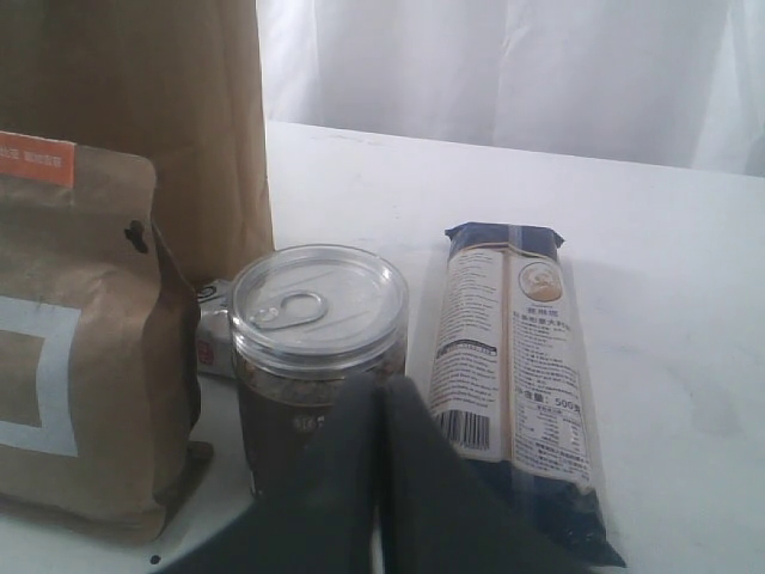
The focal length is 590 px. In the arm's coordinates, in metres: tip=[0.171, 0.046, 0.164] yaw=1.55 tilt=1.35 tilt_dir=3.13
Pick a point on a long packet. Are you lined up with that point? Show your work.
Long packet: at (508, 407)
Spot straight below the gripper: below the picture
Error right in the picture: about 0.069 m
Error up in the picture: about 0.147 m
Picture right, in the arm's axes = (cos(yaw), sin(yaw)) = (cos(1.55), sin(1.55)) = (0.021, 1.000)
Picture up, in the arm's axes = (-sin(yaw), cos(yaw)) = (-1.000, 0.021)
Move = error right * picture right + error up * picture up = 0.069 * (0.021, 1.000) + 0.147 * (-1.000, 0.021) = (-0.146, 0.072) m
New position = tip + move = (0.171, 0.046) + (-0.146, 0.072) = (0.025, 0.118) m
Length of the move = sqrt((-0.146)^2 + 0.072^2) = 0.163 m
Lined up (within 0.02 m)? 0.163 >= 0.02, so no
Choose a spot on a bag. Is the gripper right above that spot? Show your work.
Bag: at (99, 311)
Spot straight below the gripper: below the picture
Error right in the picture: about -0.115 m
Error up in the picture: about 0.110 m
Picture right, in the arm's axes = (cos(yaw), sin(yaw)) = (cos(1.55), sin(1.55)) = (0.021, 1.000)
Picture up, in the arm's axes = (-sin(yaw), cos(yaw)) = (-1.000, 0.021)
Move = error right * picture right + error up * picture up = -0.115 * (0.021, 1.000) + 0.110 * (-1.000, 0.021) = (-0.112, -0.113) m
New position = tip + move = (0.171, 0.046) + (-0.112, -0.113) = (0.059, -0.067) m
Length of the move = sqrt((-0.112)^2 + (-0.113)^2) = 0.159 m
Lined up (within 0.02 m)? 0.159 >= 0.02, so no
